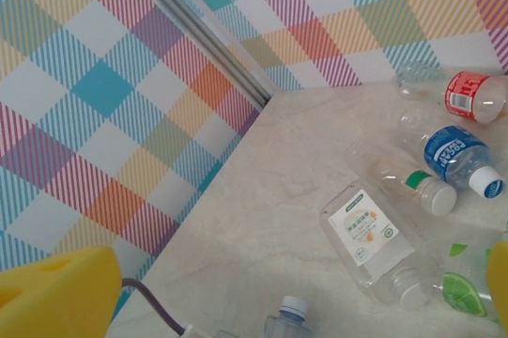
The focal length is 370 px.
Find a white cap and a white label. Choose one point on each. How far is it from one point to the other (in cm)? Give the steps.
White cap: at (486, 183), depth ~ 38.7 cm
White label: at (363, 228), depth ~ 43.5 cm
Gap in the image plane ~ 13.6 cm
Depth gap = 43.5 - 38.7 = 4.8 cm
Distance = sqrt(gap in the image plane**2 + depth gap**2) = sqrt(13.6**2 + 4.8**2) = 14.4 cm
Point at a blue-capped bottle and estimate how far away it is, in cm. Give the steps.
Location: (455, 155)
Opposite edges: (437, 174), (469, 132)
Size in the image = sqrt((469 - 437)**2 + (174 - 132)**2) = 53 px
Physical size ~ 6.1 cm
Distance from the camera = focal length * physical size / size in the image = 370 * 6.1 / 53 = 42.6 cm
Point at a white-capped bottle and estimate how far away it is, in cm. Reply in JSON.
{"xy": [378, 161], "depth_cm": 56.5}
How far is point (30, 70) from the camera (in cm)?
66.7
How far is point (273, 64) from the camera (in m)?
0.849
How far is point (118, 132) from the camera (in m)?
0.768
